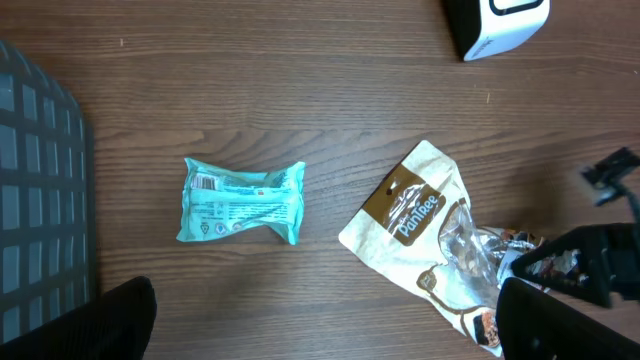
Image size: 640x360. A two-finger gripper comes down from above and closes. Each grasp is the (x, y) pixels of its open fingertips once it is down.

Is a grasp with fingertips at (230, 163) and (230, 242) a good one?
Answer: Yes

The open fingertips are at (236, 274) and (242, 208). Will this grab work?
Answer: No

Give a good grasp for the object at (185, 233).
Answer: [[248, 235], [254, 171]]

